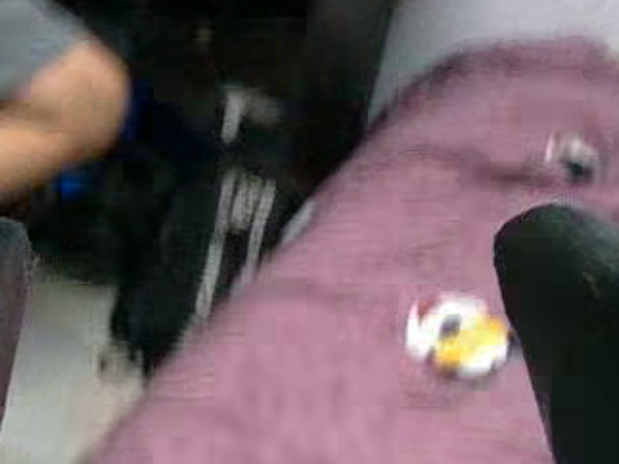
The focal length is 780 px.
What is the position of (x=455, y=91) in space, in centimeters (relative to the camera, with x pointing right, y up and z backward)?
(21.3, 20.9, -117.6)

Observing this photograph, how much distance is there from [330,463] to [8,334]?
1.712 ft

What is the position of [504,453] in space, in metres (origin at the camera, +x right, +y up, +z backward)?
(0.149, -0.170, -0.635)

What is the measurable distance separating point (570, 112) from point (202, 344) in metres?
0.674

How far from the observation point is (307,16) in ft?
3.418

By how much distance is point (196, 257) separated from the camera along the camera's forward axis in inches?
46.51

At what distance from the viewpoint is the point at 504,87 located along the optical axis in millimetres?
1163

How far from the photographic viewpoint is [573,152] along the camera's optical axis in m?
1.070

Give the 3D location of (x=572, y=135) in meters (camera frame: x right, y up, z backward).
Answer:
(0.352, 0.133, -1.098)

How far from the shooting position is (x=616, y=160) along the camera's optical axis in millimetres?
1075

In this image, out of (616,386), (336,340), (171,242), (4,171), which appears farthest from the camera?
(171,242)

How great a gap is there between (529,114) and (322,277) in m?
0.479

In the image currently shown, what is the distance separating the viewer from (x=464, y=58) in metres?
1.268

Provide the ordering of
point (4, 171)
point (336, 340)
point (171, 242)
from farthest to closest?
point (171, 242)
point (4, 171)
point (336, 340)

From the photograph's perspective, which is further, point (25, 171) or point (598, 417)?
point (25, 171)

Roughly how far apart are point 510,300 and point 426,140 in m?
0.953

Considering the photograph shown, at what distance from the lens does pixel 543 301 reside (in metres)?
0.099

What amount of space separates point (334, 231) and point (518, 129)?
0.357 meters

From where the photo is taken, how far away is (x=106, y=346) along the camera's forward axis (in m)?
1.234

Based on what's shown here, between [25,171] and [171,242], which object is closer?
[25,171]

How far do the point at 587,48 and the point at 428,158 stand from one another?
0.388m

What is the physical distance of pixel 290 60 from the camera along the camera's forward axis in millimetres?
1086
